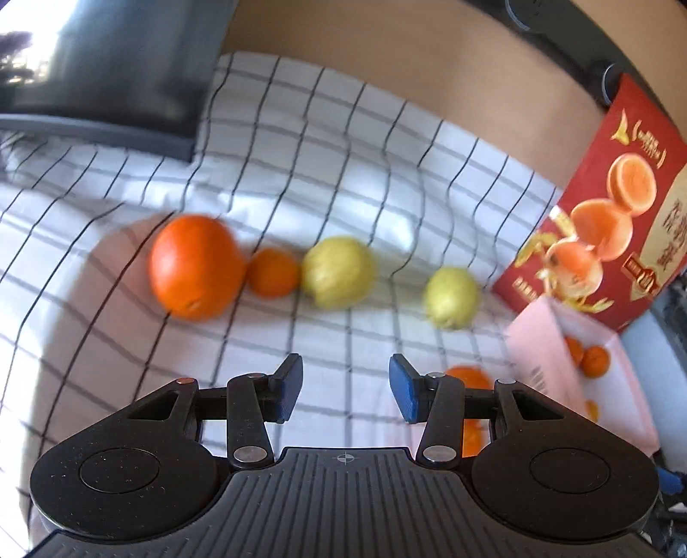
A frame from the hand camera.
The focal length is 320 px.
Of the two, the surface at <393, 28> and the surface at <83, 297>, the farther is the surface at <393, 28>.
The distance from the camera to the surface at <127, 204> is 22.5 cm.
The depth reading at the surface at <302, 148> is 28.6 cm.
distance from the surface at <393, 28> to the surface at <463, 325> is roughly 30.7 cm
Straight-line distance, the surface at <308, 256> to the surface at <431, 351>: 14.2 cm.
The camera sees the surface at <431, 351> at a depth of 28.6 cm.
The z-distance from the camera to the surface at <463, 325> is 28.9 cm.
